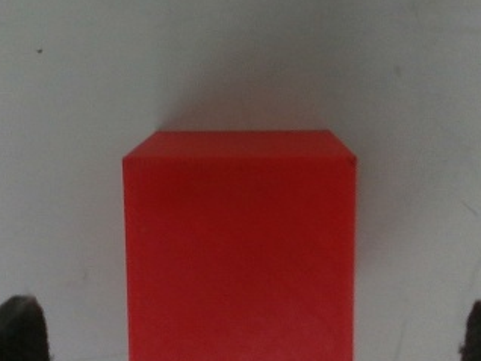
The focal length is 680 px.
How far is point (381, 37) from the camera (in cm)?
18.7
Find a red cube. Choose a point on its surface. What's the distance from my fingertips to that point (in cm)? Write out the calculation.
Where the fingertips would meet: pixel (256, 346), depth ≈ 11.9 cm
Red cube: pixel (241, 254), depth ≈ 14.8 cm
Forward = object depth − fingertip depth = 14.8 − 11.9 = 2.9 cm
Right of the fingertips ≈ -0.2 cm
Down from the fingertips ≈ -1.2 cm
Total distance = √(forward² + right² + down²) = √(2.9² + (-0.2)² + (-1.2)²) = 3.1 cm
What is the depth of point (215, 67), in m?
0.190
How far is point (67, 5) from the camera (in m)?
0.188
